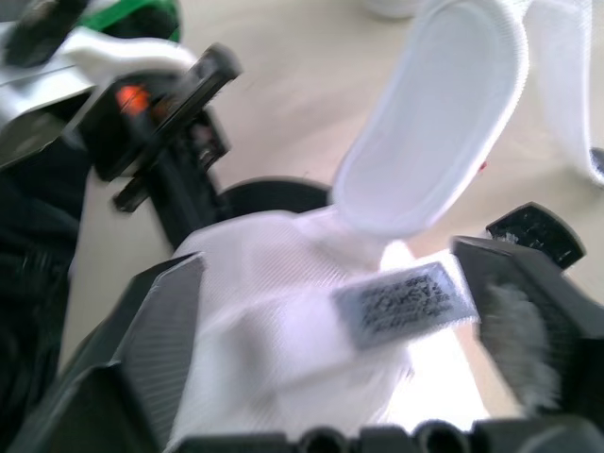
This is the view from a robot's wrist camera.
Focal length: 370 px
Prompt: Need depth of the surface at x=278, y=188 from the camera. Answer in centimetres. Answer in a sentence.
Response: The surface at x=278, y=188 sits 22.6 centimetres from the camera.

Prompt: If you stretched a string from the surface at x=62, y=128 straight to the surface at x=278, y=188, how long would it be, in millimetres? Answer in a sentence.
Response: The distance from the surface at x=62, y=128 to the surface at x=278, y=188 is 115 millimetres.

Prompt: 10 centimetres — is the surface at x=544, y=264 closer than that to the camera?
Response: yep

